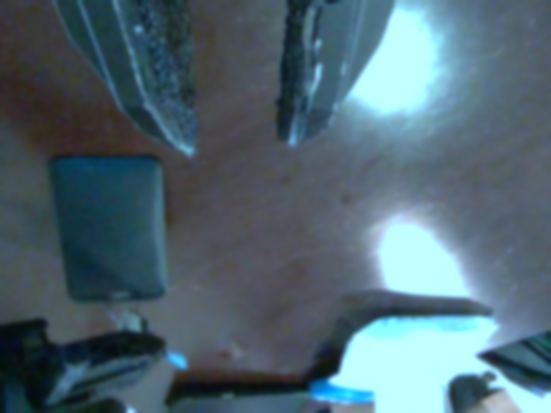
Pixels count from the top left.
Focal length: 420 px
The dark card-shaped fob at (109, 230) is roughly 64 millimetres across.
